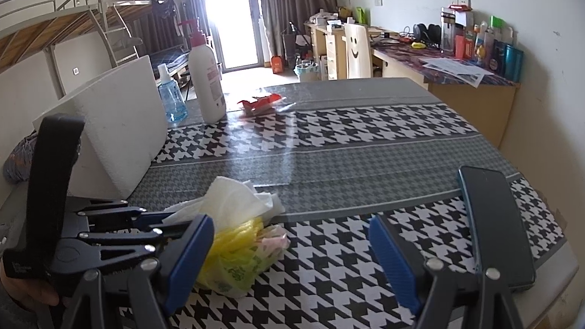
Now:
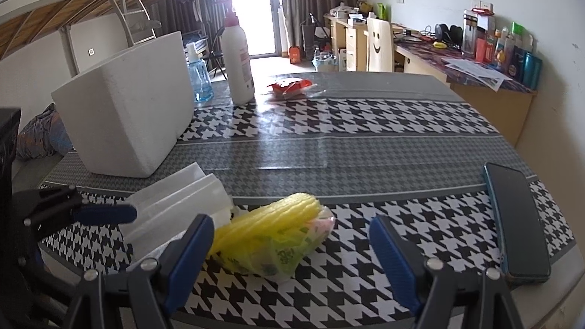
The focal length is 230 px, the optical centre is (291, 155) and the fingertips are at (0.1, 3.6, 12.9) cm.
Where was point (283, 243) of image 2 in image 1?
[232, 261]
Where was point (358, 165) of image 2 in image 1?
[322, 179]
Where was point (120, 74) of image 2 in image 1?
[90, 104]
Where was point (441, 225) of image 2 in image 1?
[408, 238]
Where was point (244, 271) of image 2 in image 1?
[205, 288]
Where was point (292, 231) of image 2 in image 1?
[243, 250]
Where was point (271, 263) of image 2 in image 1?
[222, 284]
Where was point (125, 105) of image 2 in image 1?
[96, 133]
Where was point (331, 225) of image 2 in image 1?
[282, 243]
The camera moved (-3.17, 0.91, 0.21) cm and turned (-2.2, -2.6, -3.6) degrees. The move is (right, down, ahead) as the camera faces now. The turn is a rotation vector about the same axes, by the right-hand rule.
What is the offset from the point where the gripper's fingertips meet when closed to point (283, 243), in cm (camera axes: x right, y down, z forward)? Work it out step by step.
Match in image 1: (232, 261)
Lens distortion: too large to triangulate
Depth: about 14.0 cm
Right of the camera: about -0.5 cm
Down from the camera: about 5.6 cm
Offset = (right, down, depth) - fingertips = (-0.5, 5.6, 14.0) - (0.1, 3.6, 12.9) = (-0.6, 2.0, 1.1) cm
Between the fingers? no
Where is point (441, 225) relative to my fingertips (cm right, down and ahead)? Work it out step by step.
Match in image 1: (408, 238)
Lens distortion: too large to triangulate
Depth: about 17.4 cm
Right of the camera: about 14.1 cm
Down from the camera: about 6.5 cm
Offset = (right, down, depth) - fingertips = (14.1, 6.5, 17.4) - (0.1, 3.6, 12.9) = (14.0, 2.9, 4.5) cm
Between the fingers? no
